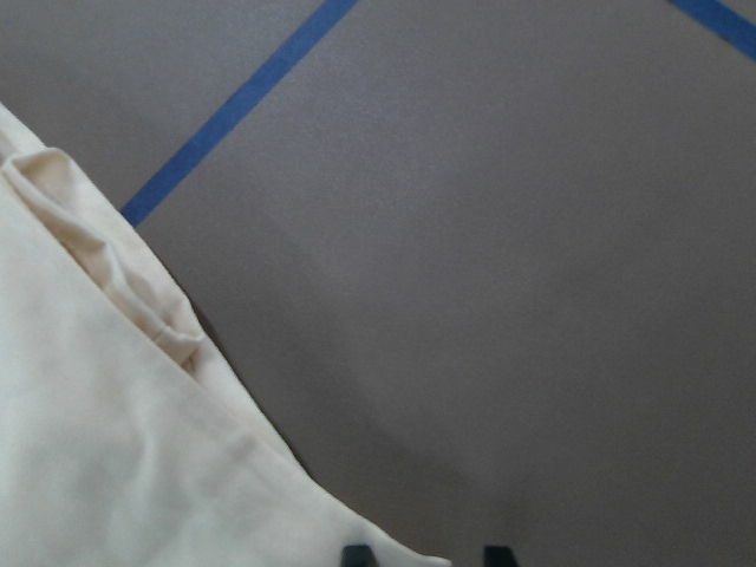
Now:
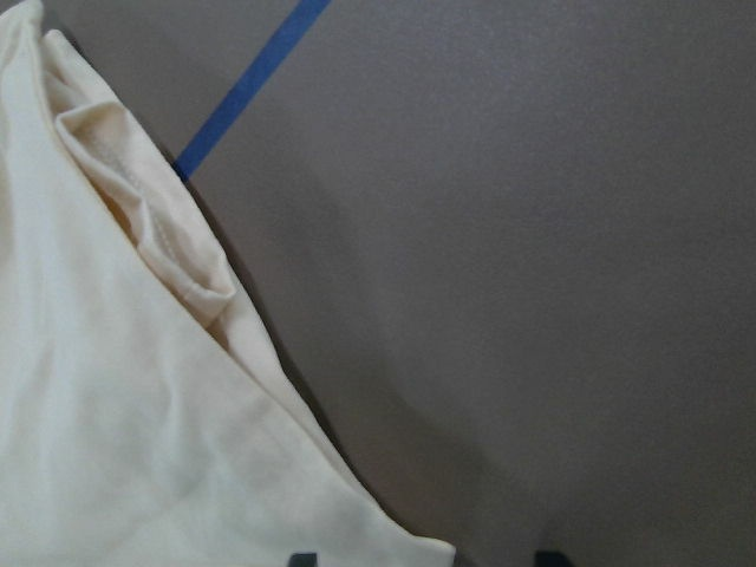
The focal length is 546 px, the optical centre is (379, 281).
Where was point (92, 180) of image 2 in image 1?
[46, 223]
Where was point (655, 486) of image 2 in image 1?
[609, 471]
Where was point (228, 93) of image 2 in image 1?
[181, 148]
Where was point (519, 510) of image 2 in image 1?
[498, 515]
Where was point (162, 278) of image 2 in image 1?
[134, 319]
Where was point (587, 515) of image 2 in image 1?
[557, 508]
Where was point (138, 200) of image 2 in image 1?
[102, 243]
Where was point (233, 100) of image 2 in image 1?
[187, 155]
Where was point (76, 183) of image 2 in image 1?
[29, 226]
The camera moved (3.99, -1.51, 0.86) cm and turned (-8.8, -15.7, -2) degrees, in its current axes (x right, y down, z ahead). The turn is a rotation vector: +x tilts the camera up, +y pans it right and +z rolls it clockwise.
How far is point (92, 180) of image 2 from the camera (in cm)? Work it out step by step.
Match in image 1: (46, 223)
Lens distortion: small
Without the rotation = (46, 223) rotated by (8.8, 15.7, 2) degrees = (223, 139)
Shift in x = 223 − 92 = 131 px
Pixels from centre = 223 − 379 = -156 px
Depth = (focal length × move right − pixels from centre × move ahead) / shift = (546 × 3.99 − (-156) × 0.86) / 131 = (2178.54 − (-134.16)) / 131 = 2312.7 / 131 = 17.7 cm
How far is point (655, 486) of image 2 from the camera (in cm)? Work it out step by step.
Match in image 1: (609, 471)
Lens distortion: small
Without the rotation = (609, 471) rotated by (8.8, 15.7, 2) degrees = (790, 416)
Shift in x = 790 − 655 = 135 px
Pixels from centre = 790 − 379 = 411 px
Depth = (focal length × move right − pixels from centre × move ahead) / shift = (546 × 3.99 − 411 × 0.86) / 135 = (2178.54 − 353.46) / 135 = 1825.08 / 135 = 13.5 cm
